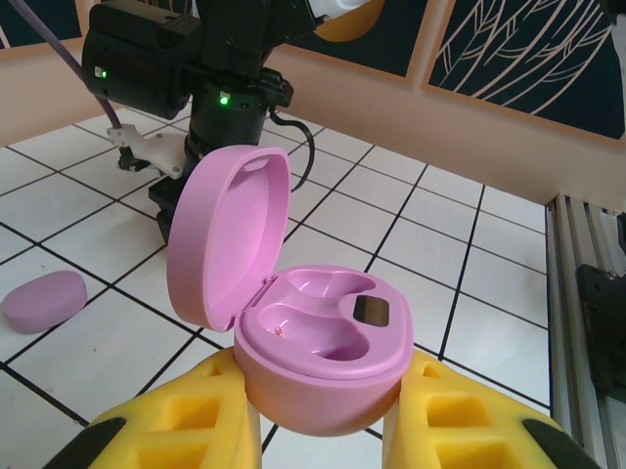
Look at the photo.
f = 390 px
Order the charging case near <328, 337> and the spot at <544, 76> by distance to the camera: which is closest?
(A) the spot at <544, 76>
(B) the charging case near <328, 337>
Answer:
B
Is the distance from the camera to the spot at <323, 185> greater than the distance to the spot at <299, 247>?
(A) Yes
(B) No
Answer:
A
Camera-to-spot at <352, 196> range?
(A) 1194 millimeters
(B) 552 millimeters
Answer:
B
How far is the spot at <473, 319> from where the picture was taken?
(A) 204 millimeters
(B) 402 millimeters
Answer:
B
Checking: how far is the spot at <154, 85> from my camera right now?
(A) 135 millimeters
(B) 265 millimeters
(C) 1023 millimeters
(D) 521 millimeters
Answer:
B
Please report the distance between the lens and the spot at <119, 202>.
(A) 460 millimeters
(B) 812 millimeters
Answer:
A
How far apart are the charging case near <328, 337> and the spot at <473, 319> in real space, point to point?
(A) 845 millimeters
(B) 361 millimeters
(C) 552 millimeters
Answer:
B
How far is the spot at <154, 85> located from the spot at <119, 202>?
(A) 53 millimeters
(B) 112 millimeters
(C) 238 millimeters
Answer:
C
